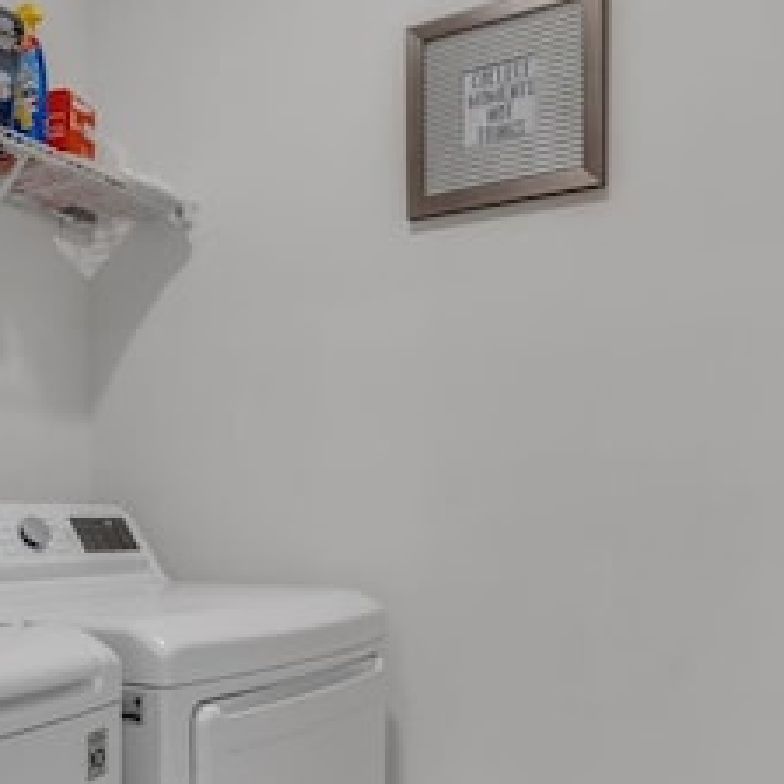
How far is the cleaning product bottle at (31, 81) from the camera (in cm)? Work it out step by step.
Opposite edges: (34, 3), (31, 139)
Real size: about 25.7 cm
Size in pixels = sqrt((34 - 31)^2 + (139 - 3)^2) = 136 px
Focal length: about 1020 px
Depth = focal length * real size / size in pixels = 1020 * 25.7 / 136 = 192.8 cm
